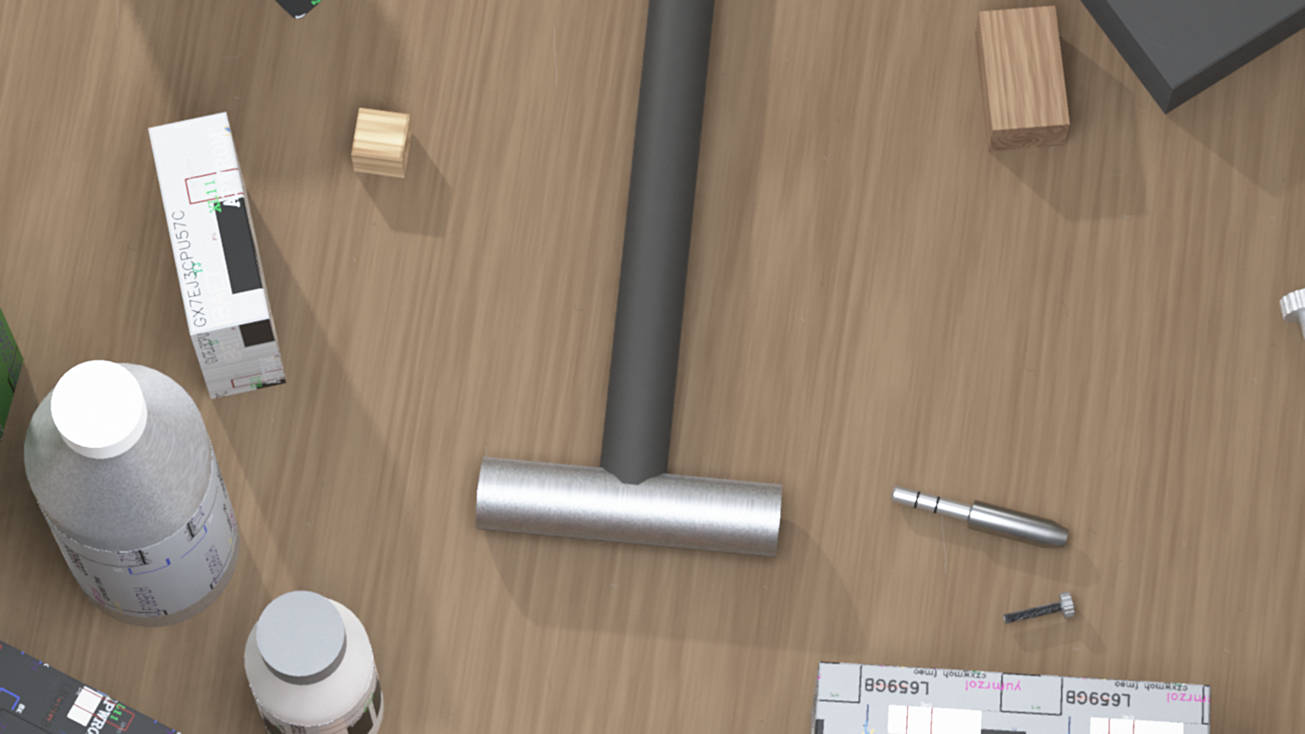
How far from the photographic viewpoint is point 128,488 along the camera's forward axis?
1.44 meters

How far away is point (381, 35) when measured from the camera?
5.384ft

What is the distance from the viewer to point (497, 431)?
1.59 meters

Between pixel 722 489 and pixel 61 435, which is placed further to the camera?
pixel 722 489

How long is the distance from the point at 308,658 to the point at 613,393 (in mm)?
181

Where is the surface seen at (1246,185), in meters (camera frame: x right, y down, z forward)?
(0.225, -0.069, 1.622)

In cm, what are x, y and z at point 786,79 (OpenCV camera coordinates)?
(5.1, -11.0, 163.5)

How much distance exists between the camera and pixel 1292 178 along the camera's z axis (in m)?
1.62

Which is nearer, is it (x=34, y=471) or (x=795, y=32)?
(x=34, y=471)

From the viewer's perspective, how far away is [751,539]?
61.27 inches

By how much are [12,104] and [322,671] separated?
0.30 metres

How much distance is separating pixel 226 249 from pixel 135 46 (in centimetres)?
14.2

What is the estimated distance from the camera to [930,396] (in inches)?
62.82

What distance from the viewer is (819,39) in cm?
164.0

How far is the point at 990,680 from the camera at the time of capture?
1.48 metres
